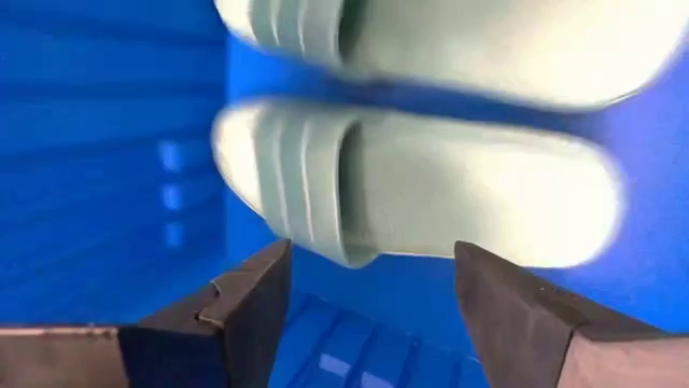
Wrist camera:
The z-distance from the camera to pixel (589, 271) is 19.3cm.
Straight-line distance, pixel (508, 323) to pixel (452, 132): 13.7cm.
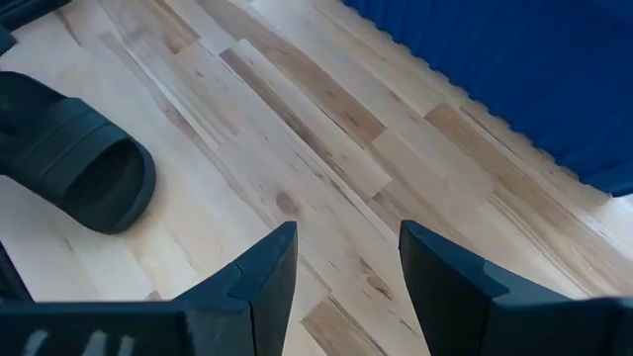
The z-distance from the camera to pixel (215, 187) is 36.7cm.
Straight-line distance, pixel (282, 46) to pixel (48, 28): 34.0cm.
